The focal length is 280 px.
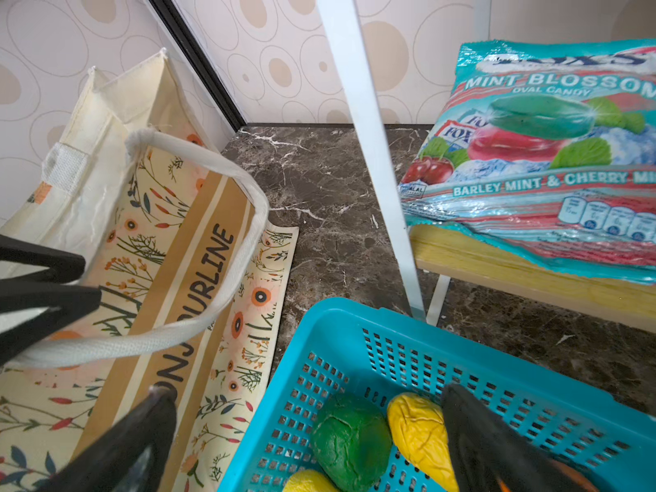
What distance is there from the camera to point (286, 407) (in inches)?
9.26

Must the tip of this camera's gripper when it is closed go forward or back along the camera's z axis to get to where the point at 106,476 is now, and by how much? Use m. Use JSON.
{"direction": "back", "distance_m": 0.033}

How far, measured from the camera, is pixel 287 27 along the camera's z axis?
49.6 cm

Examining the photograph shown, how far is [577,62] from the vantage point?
0.181 metres

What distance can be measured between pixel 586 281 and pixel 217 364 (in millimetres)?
326

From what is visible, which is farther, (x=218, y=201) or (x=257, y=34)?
(x=257, y=34)

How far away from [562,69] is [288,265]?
1.127 ft

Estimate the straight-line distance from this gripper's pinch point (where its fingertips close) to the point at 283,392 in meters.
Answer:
0.150

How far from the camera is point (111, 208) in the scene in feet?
0.797

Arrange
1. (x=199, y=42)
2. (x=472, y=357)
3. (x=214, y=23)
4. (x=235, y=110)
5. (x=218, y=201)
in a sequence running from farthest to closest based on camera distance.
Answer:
(x=235, y=110), (x=199, y=42), (x=214, y=23), (x=218, y=201), (x=472, y=357)

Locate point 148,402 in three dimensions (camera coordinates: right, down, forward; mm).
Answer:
(-54, 44, 79)

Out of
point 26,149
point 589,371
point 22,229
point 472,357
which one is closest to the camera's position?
point 472,357

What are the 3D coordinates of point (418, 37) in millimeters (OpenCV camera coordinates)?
(134, -293, 420)

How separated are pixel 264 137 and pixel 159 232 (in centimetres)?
44.1

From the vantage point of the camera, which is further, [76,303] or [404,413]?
[404,413]

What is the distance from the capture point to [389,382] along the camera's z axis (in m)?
0.292

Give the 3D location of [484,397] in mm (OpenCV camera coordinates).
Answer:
(115, 105, 213)

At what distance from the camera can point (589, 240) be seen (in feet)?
0.454

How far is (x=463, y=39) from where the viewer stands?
0.398m

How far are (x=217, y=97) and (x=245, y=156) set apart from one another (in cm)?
19.3

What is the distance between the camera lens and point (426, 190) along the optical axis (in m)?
0.175

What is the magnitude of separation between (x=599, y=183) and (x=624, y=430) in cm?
12.6

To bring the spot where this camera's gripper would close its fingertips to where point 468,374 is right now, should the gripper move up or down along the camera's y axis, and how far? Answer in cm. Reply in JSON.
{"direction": "down", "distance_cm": 3.6}

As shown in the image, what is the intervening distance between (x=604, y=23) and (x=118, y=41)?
2.513ft

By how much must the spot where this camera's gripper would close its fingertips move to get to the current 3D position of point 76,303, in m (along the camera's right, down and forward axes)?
(-0.134, -0.020, 0.050)

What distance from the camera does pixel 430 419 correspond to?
0.225m

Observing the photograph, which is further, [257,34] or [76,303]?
[257,34]
